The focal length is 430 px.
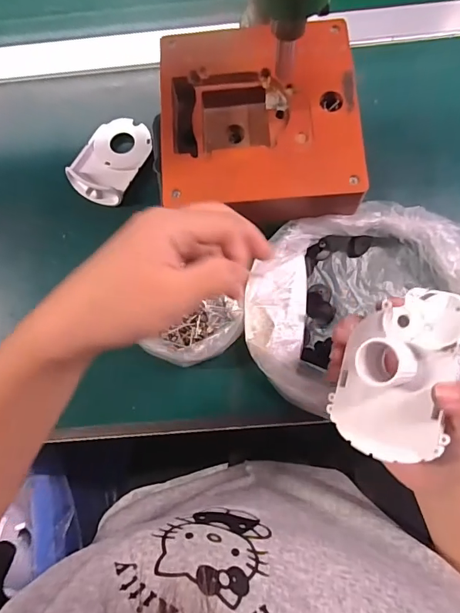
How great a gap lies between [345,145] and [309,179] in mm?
37

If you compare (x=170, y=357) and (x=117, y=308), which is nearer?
(x=117, y=308)

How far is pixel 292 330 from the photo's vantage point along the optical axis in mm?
334

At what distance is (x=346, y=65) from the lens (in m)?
0.327

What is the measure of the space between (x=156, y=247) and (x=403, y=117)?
30.0cm

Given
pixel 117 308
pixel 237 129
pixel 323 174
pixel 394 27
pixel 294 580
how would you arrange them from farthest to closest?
pixel 394 27
pixel 237 129
pixel 323 174
pixel 294 580
pixel 117 308

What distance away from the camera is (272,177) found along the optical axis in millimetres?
320

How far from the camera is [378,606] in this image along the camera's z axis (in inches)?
8.96

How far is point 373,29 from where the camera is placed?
1.344 feet

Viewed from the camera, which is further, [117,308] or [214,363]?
[214,363]

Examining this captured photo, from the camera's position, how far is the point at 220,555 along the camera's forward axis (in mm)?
232

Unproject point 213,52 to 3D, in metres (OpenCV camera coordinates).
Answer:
(-0.013, -0.203, 0.342)

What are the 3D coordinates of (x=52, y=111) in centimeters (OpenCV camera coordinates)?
(-17.3, -19.0, 42.2)

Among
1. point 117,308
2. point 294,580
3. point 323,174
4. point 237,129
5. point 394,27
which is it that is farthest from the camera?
point 394,27

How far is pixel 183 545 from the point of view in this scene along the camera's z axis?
0.235 meters

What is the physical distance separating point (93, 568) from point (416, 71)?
47.1cm

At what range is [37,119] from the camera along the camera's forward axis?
0.420 meters

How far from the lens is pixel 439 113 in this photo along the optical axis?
0.390 metres

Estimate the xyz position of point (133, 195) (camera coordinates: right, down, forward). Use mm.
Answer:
(-88, -102, 397)

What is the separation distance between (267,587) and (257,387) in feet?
0.507

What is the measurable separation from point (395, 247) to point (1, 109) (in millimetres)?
395

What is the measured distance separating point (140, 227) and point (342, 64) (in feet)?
0.745

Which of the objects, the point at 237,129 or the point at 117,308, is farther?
the point at 237,129
